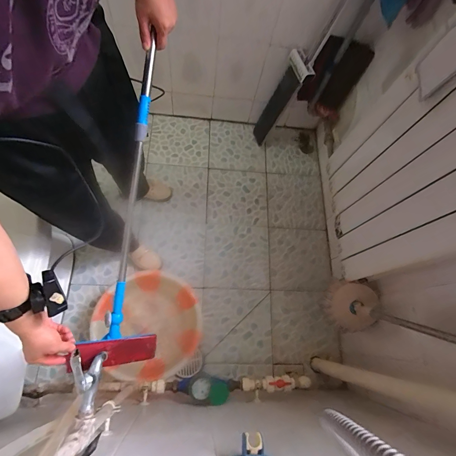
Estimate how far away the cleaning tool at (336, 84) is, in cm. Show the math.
Edges: (358, 41), (312, 114)
Real span parallel to the image plane ≈ 36.5 cm
Apparent span = √((358 - 312)² + (114 - 41)²) = 86 px
Focal length ≈ 280 px
Distance from the camera = focal length × real span / apparent span = 280 × 36.5 / 86 = 118.8 cm
